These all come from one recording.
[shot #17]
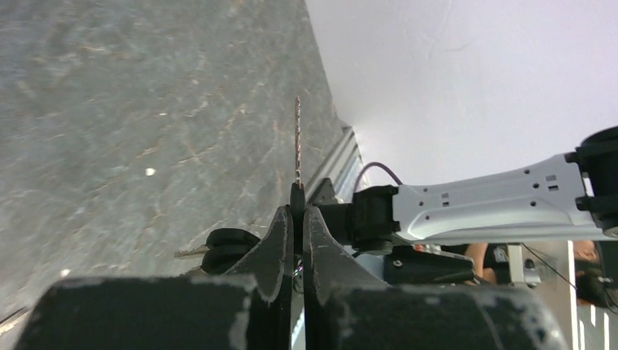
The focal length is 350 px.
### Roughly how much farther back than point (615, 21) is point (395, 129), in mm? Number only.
207

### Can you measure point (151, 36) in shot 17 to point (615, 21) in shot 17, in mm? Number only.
663

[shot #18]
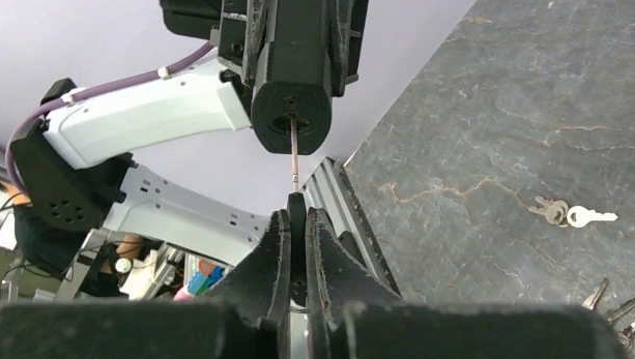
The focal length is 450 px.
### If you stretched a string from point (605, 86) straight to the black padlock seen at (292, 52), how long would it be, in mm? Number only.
426

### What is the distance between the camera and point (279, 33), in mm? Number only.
150

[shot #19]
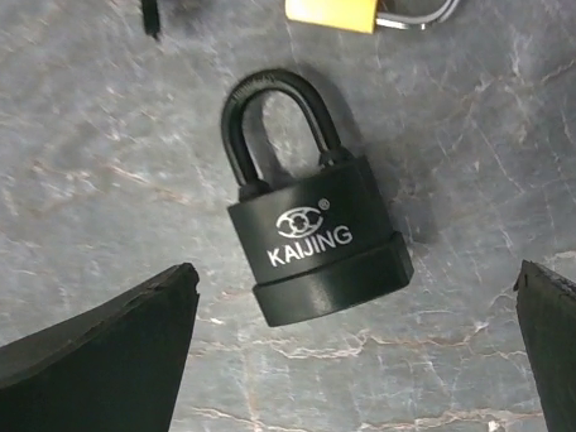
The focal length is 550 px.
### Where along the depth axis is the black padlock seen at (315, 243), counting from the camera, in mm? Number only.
187

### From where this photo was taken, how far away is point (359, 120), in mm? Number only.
198

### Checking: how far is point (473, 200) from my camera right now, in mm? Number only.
193

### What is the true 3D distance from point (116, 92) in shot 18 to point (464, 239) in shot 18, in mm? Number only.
393

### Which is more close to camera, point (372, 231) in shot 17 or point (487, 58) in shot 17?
point (372, 231) in shot 17

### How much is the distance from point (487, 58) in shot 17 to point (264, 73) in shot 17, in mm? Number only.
411

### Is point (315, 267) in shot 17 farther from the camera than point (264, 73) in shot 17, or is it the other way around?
point (264, 73) in shot 17

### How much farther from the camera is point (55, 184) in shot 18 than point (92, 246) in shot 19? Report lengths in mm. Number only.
155

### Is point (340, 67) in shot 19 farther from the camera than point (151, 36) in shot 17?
no

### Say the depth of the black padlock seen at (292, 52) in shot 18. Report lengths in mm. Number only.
147

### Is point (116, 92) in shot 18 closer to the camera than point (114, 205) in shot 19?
no

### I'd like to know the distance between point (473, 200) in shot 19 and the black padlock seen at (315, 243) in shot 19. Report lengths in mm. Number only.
60

